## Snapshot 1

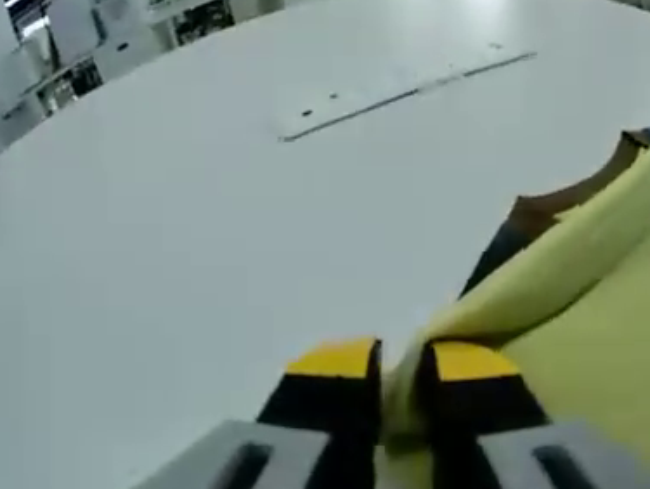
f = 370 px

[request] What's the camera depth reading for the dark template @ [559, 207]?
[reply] The camera's distance to the dark template @ [559, 207] comes out to 6.6 inches.
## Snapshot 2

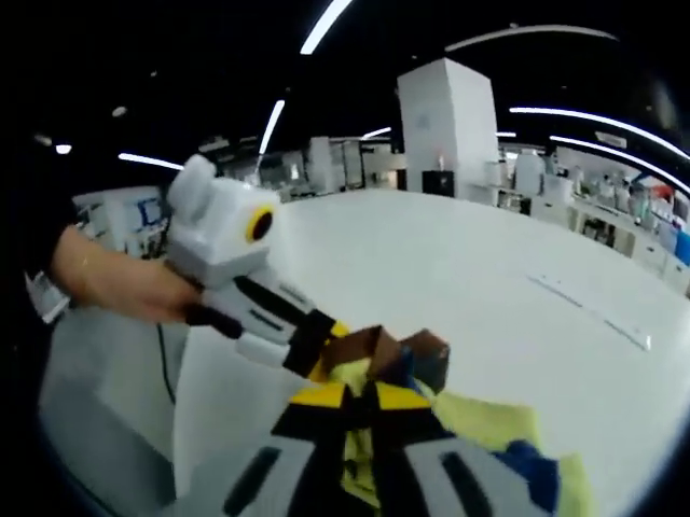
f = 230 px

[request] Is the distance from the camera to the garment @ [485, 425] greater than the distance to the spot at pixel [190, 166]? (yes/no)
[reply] yes
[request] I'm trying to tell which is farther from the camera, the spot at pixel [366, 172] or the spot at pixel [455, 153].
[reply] Comparing the spot at pixel [366, 172] with the spot at pixel [455, 153], the object at greater depth is the spot at pixel [366, 172].
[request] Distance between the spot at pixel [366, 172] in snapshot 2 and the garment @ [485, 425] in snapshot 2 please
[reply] The Euclidean distance from the spot at pixel [366, 172] in snapshot 2 to the garment @ [485, 425] in snapshot 2 measures 255.9 inches.
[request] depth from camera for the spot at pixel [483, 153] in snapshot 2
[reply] Along the camera's viewing axis, the spot at pixel [483, 153] in snapshot 2 is 90.0 inches out.
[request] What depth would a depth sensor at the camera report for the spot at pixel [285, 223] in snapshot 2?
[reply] The distance from the camera to the spot at pixel [285, 223] in snapshot 2 is 34.6 inches.
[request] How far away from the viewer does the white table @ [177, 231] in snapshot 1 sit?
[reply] Along the camera's viewing axis, the white table @ [177, 231] in snapshot 1 is 9.6 inches out.
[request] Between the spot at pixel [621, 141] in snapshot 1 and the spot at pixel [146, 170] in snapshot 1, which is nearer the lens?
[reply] Depth-wise, of the spot at pixel [146, 170] in snapshot 1 and the spot at pixel [621, 141] in snapshot 1, the nearer is the spot at pixel [621, 141] in snapshot 1.
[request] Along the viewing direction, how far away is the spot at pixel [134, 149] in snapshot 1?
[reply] The camera's distance to the spot at pixel [134, 149] in snapshot 1 comes out to 14.3 inches.
